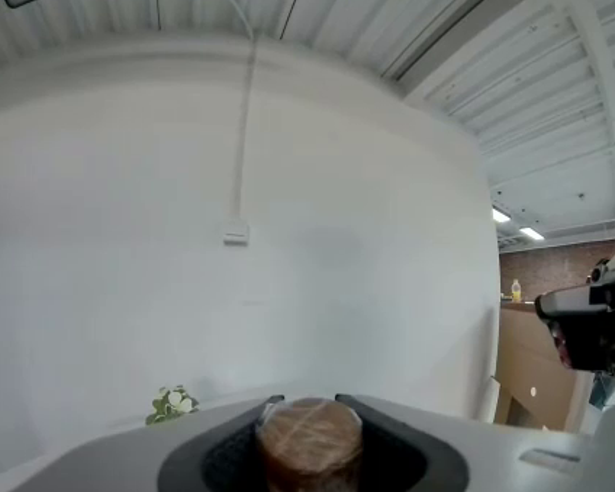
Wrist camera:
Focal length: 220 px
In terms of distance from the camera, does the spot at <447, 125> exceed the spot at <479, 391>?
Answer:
Yes
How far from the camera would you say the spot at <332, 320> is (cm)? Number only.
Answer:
85.5
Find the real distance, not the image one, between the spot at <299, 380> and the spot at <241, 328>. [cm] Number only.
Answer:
31.3
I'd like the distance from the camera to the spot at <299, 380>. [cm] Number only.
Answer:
74.9
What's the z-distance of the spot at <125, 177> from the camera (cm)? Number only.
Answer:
70.0
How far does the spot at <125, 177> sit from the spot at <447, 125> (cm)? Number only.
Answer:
214.8
